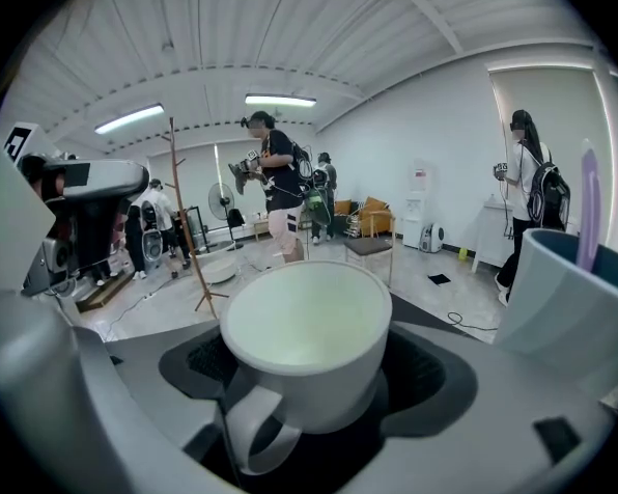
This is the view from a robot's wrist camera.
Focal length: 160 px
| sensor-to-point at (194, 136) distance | 294 cm. |
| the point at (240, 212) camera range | 424 cm. |
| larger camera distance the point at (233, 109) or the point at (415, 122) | The point at (233, 109). |
